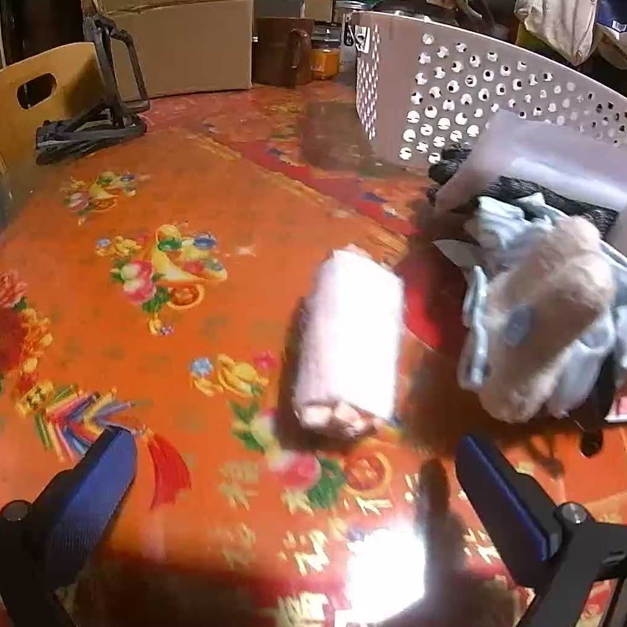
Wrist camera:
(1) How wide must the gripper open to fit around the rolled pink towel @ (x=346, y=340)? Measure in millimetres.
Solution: 35mm wide.
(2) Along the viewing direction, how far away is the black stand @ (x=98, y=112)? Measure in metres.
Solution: Depth: 0.298m.
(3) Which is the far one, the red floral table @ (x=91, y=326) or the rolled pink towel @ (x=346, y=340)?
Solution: The red floral table is the farther one.
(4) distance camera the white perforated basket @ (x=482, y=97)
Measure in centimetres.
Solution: Maybe 20.5cm.
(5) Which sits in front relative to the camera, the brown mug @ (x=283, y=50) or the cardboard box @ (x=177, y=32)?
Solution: The nearer one is the cardboard box.
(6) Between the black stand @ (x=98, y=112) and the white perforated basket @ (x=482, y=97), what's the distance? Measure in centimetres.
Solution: Somewhere around 34.6cm.
